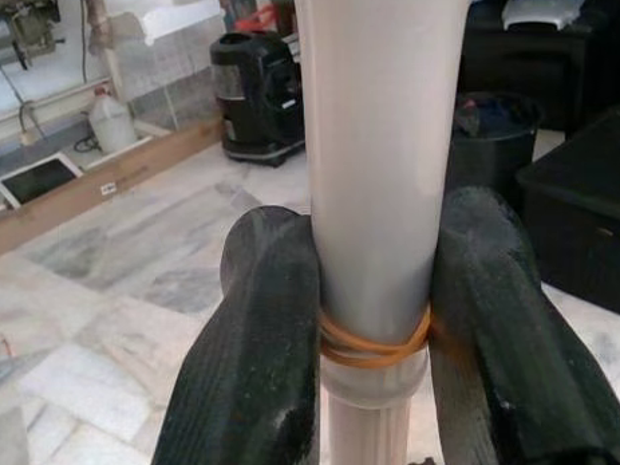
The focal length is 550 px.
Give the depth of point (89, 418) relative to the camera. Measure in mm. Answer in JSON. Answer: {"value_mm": 1073}
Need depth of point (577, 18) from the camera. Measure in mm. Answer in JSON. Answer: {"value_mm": 1164}
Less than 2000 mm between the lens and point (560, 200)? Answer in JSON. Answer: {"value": true}
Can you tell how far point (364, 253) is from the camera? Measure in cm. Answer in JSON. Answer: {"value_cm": 8.2}
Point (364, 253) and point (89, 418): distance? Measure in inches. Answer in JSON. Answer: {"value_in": 44.7}
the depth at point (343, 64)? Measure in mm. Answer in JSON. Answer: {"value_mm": 68}
